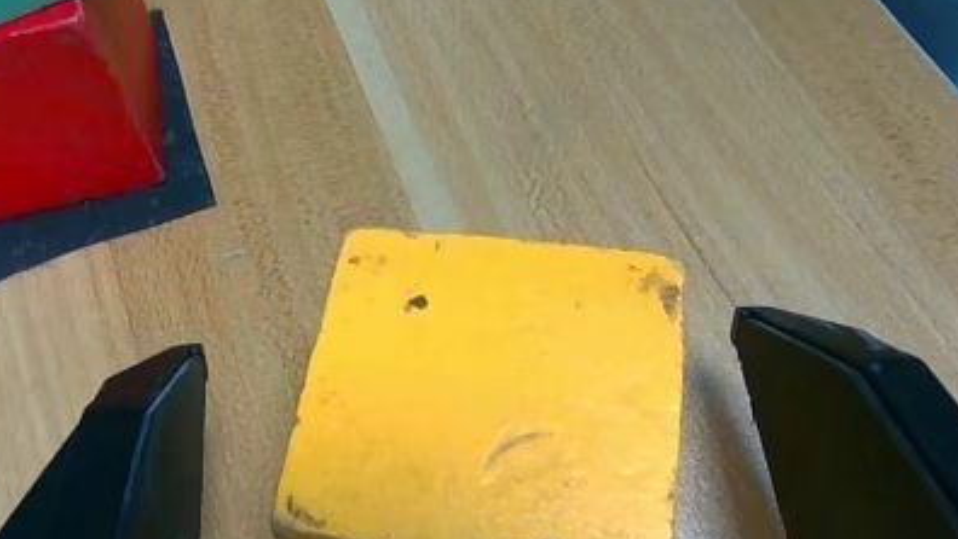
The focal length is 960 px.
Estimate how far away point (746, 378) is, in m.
0.122
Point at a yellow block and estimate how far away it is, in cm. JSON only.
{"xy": [482, 438], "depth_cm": 10.2}
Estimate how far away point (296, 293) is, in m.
0.151
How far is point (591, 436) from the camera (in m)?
0.100
